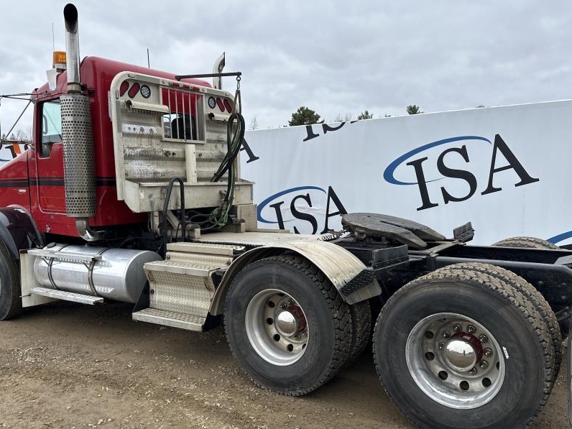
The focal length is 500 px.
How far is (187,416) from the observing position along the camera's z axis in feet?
11.8

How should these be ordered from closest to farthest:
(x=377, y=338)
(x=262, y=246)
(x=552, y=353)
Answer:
(x=552, y=353)
(x=377, y=338)
(x=262, y=246)

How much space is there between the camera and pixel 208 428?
3.39 metres

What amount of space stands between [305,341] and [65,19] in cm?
376

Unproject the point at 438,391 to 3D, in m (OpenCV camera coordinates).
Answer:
(1.00, 1.16, 3.23)

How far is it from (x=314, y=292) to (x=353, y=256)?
463mm

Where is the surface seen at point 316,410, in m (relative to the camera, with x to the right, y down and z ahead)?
(0.23, 1.45, 3.65)

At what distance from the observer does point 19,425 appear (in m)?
3.48

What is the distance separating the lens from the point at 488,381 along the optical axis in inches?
123

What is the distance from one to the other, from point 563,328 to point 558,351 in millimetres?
458

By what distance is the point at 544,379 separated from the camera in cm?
282

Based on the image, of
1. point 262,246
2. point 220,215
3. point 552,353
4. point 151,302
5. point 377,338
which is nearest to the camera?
point 552,353

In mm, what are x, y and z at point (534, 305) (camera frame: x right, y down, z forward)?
(1491, 547, 2968)

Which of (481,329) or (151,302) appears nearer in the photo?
(481,329)

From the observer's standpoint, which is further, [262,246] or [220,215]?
[220,215]

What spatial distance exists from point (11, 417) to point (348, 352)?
2497 mm

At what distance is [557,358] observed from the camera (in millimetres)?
2996

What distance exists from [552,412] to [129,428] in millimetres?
2996

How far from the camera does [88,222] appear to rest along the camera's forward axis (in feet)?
17.8

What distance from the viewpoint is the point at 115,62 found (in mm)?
5428

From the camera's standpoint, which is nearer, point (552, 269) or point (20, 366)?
point (552, 269)

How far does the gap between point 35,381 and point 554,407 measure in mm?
4188

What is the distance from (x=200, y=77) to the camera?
218 inches
